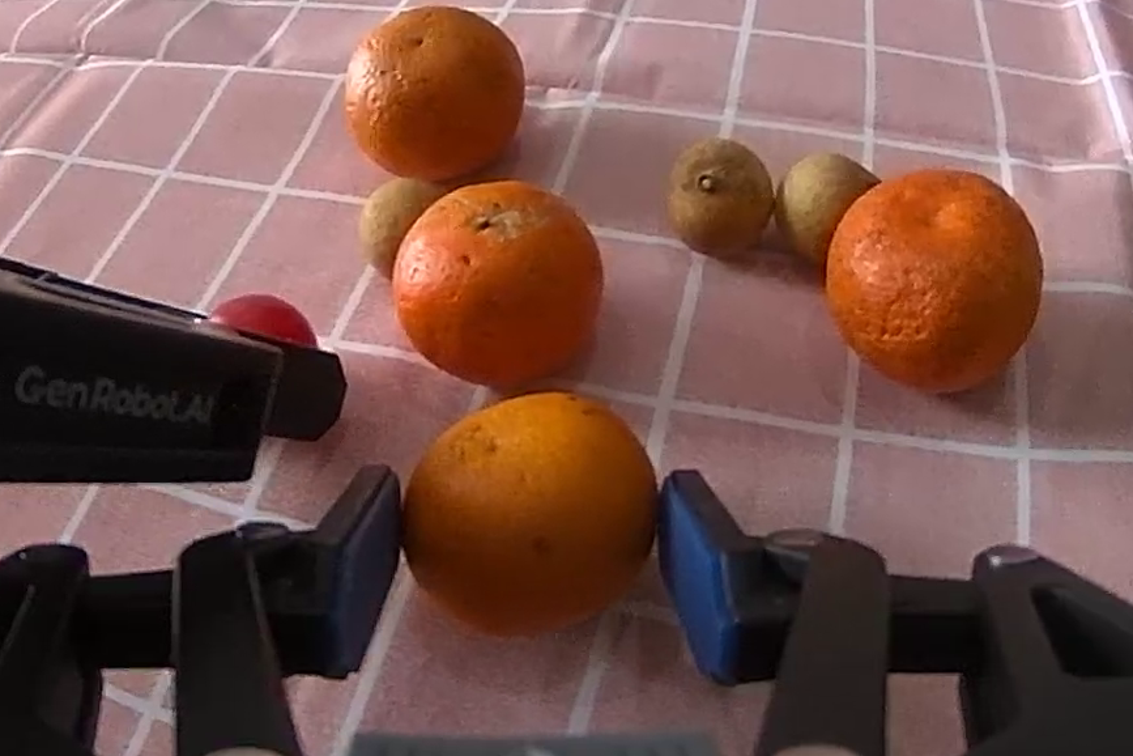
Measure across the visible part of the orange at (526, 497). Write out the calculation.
Actual size ≈ 3.6 cm
Edge pixels: (505, 398), (556, 630)
Size in pixels = √((556 − 505)² + (630 − 398)²) = 238 px
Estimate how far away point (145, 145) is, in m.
0.28
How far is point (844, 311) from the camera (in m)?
0.19
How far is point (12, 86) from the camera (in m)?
0.31
